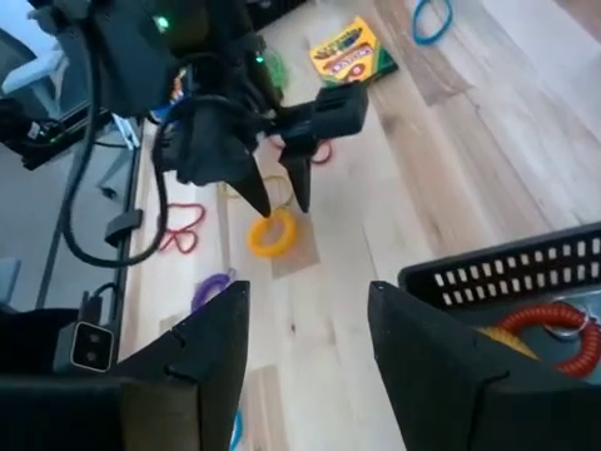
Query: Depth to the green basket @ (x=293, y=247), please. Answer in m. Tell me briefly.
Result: I don't see the green basket anywhere in the frame.
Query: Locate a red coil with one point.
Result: (x=546, y=326)
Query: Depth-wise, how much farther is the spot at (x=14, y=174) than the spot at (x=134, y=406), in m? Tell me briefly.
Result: Measured from the camera, the spot at (x=14, y=174) sits behind the spot at (x=134, y=406) by 2.848 metres.
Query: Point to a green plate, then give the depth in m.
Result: There isn't a green plate in this view.
